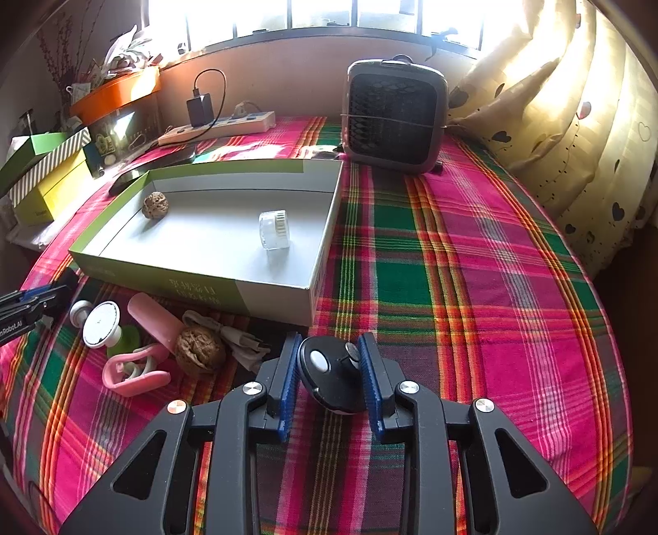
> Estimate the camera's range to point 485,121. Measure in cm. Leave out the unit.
35.0
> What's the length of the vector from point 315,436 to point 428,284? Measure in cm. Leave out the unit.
12.0
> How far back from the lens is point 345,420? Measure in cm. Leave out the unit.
10.9
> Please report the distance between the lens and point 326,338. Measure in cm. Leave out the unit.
11.7
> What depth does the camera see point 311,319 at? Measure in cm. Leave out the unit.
13.4
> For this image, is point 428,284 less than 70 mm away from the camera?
no
